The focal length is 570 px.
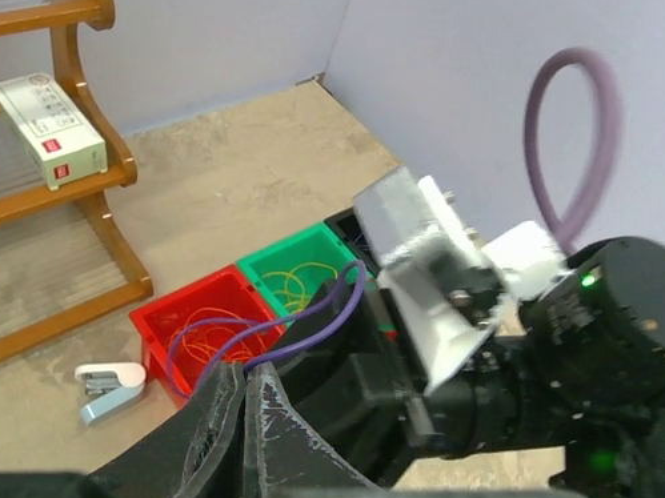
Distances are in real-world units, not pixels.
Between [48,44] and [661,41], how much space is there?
62.3cm

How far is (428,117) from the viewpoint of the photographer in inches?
34.15

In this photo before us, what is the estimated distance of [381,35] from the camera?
34.32 inches

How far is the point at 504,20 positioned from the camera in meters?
0.736

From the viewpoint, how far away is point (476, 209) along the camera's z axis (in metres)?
0.865

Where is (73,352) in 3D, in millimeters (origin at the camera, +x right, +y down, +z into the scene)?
(-259, 103, 545)

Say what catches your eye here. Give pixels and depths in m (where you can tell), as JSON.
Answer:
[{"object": "thin purple cable", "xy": [323, 336]}, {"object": "red bin", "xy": [156, 338], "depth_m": 0.526}, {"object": "green bin", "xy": [261, 274], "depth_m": 0.599}, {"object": "small white stapler", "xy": [109, 385], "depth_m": 0.516}]

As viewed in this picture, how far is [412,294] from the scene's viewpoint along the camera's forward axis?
20.7 cm

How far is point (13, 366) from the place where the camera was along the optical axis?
0.518m

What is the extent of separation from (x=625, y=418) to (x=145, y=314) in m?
0.391

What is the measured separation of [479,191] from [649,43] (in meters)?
0.277

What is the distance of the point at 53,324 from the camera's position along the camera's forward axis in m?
0.533

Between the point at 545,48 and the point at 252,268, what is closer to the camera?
the point at 252,268

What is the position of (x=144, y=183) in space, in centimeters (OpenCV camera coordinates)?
(-23.9, -8.3, 71.0)

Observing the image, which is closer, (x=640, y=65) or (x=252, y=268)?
(x=252, y=268)

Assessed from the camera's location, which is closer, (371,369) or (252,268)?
(371,369)

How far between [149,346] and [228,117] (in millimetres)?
438

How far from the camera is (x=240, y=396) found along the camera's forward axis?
0.111m
